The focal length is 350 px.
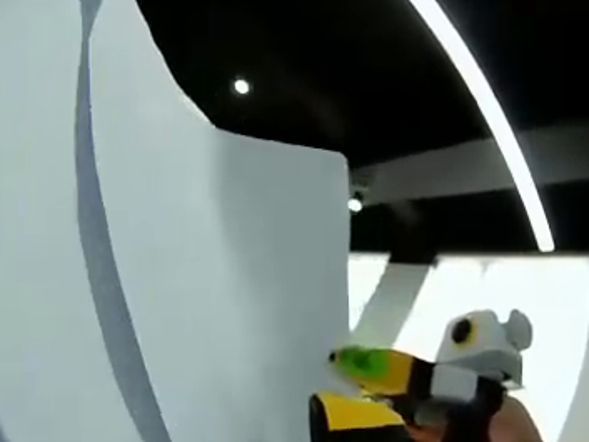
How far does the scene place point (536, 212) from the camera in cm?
200.4

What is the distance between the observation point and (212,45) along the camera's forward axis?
286.1cm

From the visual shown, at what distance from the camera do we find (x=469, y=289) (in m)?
2.94

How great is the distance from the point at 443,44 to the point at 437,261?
2422mm

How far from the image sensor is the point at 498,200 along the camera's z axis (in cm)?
269.8

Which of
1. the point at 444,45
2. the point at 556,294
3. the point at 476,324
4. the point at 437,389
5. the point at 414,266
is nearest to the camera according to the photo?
the point at 437,389

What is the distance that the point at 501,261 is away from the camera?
289.2 centimetres

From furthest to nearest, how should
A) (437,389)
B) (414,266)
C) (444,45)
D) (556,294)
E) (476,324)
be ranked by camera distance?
(414,266), (556,294), (444,45), (476,324), (437,389)

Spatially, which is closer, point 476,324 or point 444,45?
point 476,324

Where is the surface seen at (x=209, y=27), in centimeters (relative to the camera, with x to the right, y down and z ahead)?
(-71.6, -169.9, 268.7)

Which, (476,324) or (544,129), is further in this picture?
(544,129)

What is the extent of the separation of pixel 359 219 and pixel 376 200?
0.65 metres

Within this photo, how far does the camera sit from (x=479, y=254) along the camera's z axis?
3.13 metres

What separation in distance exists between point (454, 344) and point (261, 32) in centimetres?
280.5

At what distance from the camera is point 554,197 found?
7.366ft

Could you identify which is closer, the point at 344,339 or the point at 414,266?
the point at 344,339

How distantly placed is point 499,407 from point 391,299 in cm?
348.5

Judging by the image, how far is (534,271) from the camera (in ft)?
8.40

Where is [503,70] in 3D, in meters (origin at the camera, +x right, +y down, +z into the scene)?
(1.331, -0.948, 1.799)

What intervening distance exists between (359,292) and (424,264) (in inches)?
31.94

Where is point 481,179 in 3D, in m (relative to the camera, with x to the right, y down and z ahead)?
(1.475, -0.333, 2.489)

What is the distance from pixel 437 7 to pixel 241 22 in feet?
5.58

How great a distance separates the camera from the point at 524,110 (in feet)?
6.27
